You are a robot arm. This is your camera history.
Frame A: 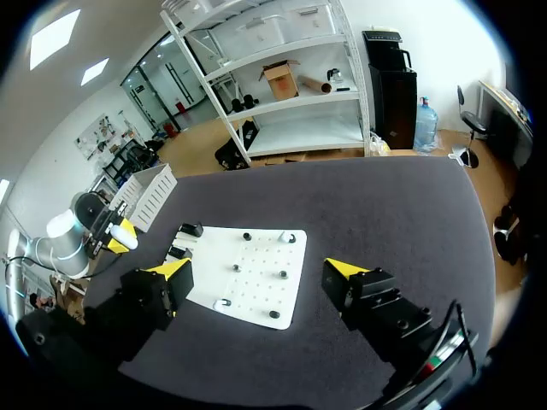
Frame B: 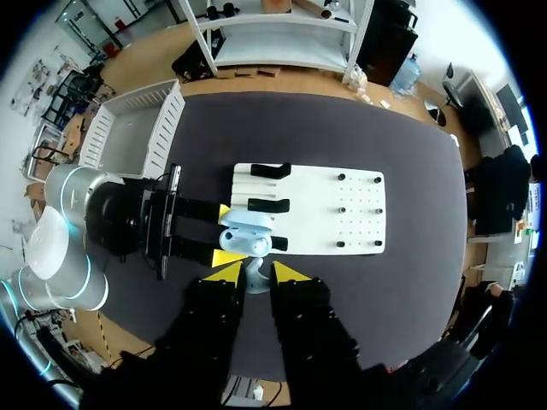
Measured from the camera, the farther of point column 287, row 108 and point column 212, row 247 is point column 287, row 108.
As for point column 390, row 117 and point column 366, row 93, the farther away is point column 366, row 93.
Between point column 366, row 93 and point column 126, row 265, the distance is 1783 millimetres.
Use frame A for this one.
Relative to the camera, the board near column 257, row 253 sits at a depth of 294 millimetres.
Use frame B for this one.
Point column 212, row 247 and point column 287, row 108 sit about 320 millimetres from each other.
